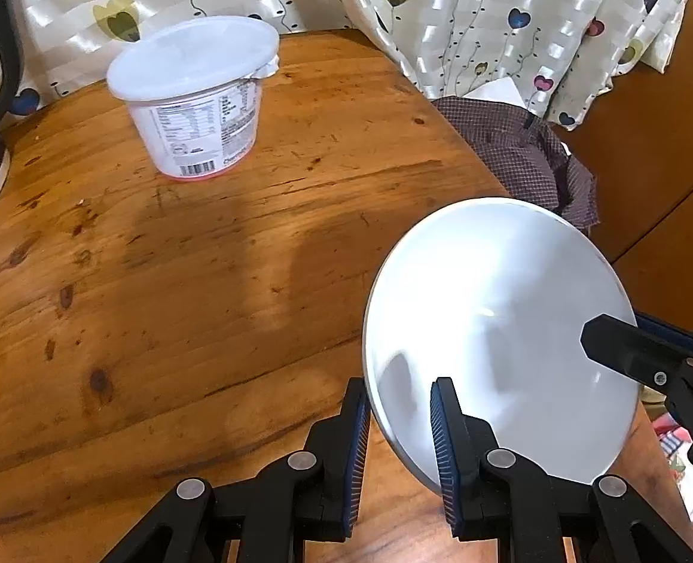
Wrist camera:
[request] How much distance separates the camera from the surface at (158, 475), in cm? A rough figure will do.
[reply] 16 centimeters
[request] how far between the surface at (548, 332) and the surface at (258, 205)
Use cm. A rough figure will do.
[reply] 19 centimeters
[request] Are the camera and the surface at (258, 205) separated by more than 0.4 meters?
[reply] No
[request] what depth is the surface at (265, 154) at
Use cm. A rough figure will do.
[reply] 27 centimeters
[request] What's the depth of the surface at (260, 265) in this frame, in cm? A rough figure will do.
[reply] 22 centimeters
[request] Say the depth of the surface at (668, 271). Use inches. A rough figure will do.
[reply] 24 inches
